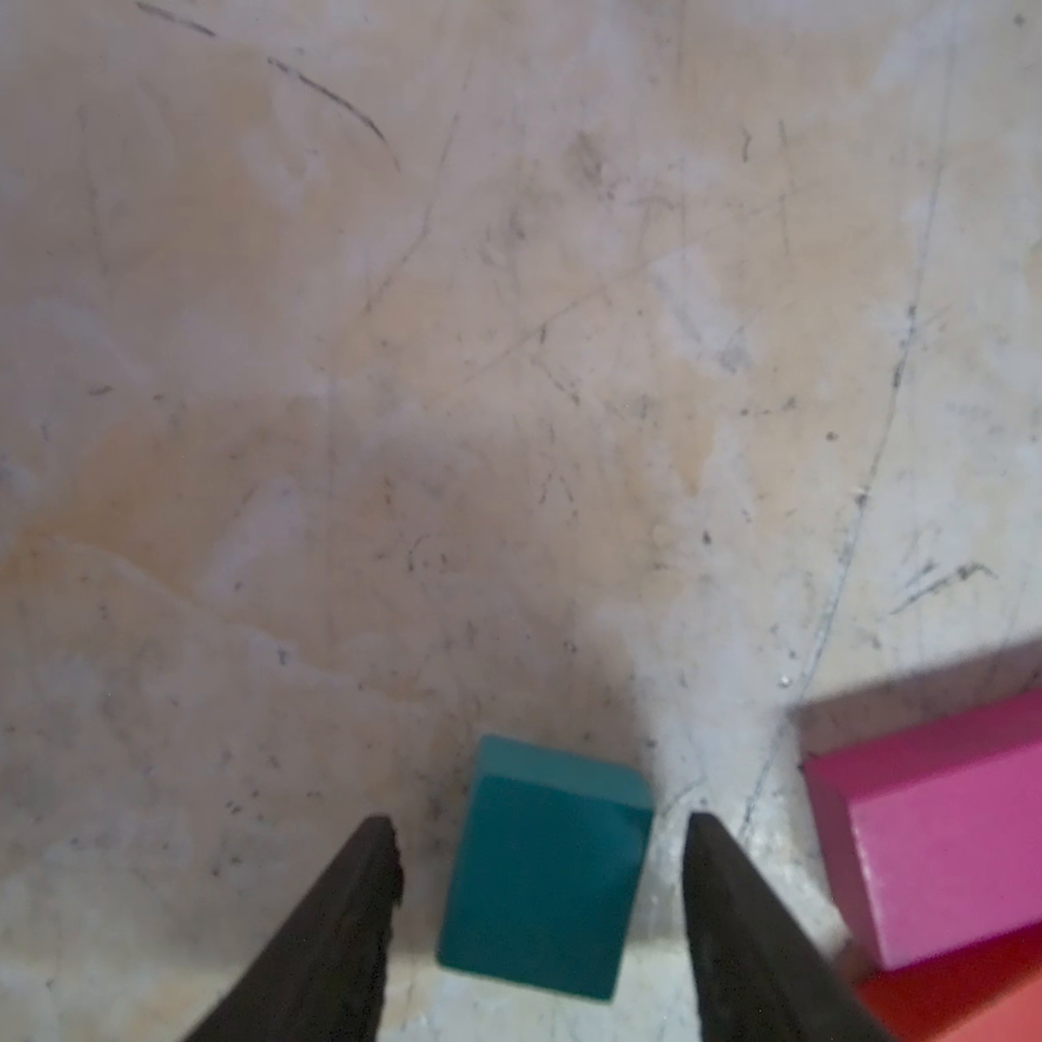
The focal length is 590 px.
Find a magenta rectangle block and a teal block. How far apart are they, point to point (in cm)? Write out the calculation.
Magenta rectangle block: at (1009, 812), depth ≈ 9.6 cm
Teal block: at (546, 877), depth ≈ 9.0 cm
Difference across the image ≈ 7.6 cm
Depth difference = 9.6 - 9.0 = 0.6 cm
Total distance = sqrt(difference across the image^2 + depth difference^2) = sqrt(7.6^2 + 0.6^2) = 7.6 cm
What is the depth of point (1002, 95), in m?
0.108
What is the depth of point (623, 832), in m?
0.091
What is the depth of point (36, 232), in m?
0.101
